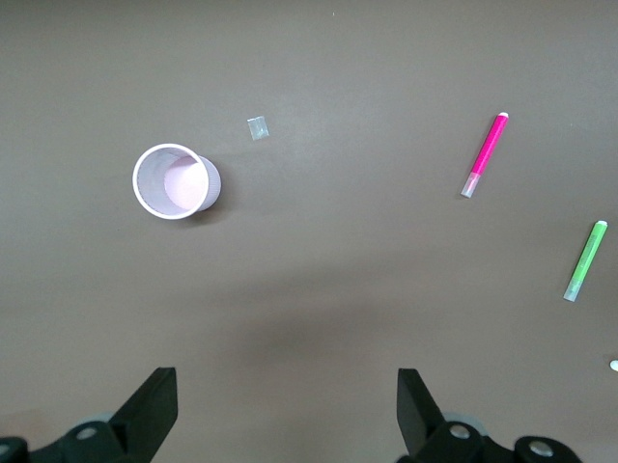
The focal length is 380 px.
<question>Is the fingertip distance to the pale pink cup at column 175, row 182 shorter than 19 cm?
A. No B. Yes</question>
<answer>A. No</answer>
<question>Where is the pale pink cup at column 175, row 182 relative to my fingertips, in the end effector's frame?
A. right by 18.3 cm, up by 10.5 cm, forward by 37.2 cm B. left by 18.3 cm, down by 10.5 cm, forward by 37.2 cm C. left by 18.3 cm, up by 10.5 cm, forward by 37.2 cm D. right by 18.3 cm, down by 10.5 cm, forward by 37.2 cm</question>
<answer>C. left by 18.3 cm, up by 10.5 cm, forward by 37.2 cm</answer>
